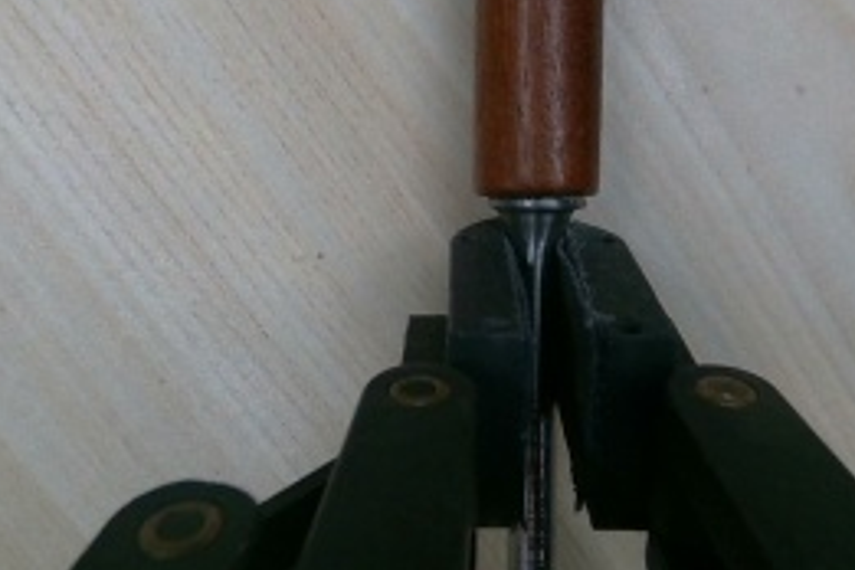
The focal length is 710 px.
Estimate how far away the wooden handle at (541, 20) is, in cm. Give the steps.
Physical size ~ 1.4 cm
Opposite edges: (480, 19), (602, 22)
Apparent size = sqrt((602 - 480)**2 + (22 - 19)**2) = 122 px
Depth = focal length * physical size / apparent size = 710 * 1.4 / 122 = 8.1 cm
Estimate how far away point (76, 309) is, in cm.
10.8
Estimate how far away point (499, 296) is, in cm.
8.0
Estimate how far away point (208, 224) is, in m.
0.109
